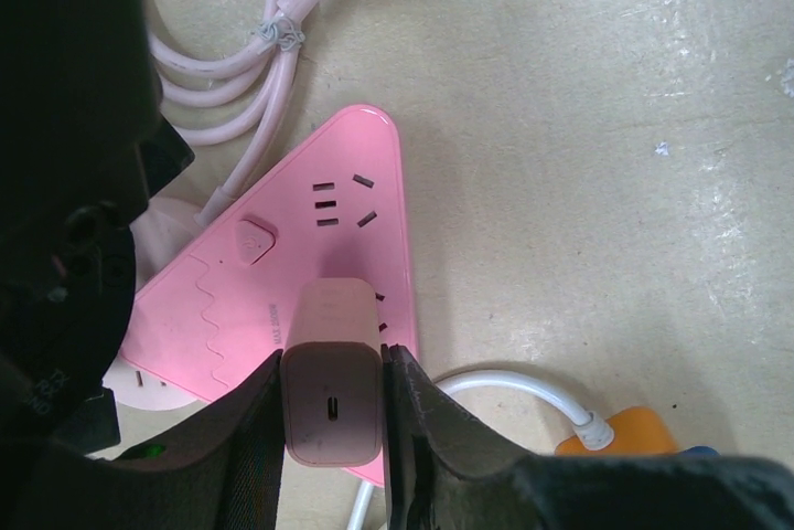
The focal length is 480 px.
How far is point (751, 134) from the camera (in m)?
0.17
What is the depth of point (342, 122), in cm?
16.5
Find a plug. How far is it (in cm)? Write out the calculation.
Pixel: (331, 358)
Edges: (280, 372), (381, 372)
Apparent span = 381 − 280 = 101 px
Actual span ≈ 2.5 cm
Distance = focal length × actual span ÷ apparent span = 480 × 2.5 ÷ 101 = 11.9 cm
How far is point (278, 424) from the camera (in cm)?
8.4
